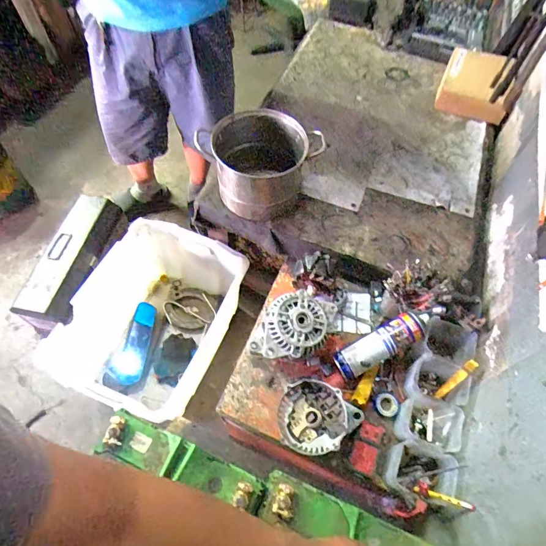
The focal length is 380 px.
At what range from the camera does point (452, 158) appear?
1.164 m

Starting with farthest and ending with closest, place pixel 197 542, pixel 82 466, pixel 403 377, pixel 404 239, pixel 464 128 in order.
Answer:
pixel 464 128, pixel 404 239, pixel 403 377, pixel 197 542, pixel 82 466

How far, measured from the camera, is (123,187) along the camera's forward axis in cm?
171.7

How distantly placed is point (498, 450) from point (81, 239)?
139.7cm

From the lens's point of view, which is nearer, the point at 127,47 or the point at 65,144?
the point at 127,47

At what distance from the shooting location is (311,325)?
2.634 feet

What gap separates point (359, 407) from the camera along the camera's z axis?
0.791m

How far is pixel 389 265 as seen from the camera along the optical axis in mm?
932

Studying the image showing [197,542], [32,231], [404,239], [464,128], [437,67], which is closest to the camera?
[197,542]

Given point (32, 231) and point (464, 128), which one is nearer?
point (464, 128)

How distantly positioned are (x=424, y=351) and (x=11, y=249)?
163.8 cm

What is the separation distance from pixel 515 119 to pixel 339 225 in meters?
0.626

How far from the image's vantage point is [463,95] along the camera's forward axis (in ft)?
4.161

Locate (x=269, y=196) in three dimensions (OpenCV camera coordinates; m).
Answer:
(-0.009, -0.193, 0.954)

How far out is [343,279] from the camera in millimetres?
971

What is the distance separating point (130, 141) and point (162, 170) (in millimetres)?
409

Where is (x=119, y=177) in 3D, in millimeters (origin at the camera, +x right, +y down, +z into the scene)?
(-696, -432, 1709)

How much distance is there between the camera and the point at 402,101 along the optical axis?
1.338m

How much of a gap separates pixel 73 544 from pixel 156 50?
1.097 m

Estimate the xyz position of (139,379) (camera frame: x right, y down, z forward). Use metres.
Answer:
(-0.464, 0.369, 1.307)

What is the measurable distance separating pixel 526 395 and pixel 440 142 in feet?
2.872

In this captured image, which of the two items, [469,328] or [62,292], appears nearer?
[469,328]

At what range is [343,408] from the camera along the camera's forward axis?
2.556 feet
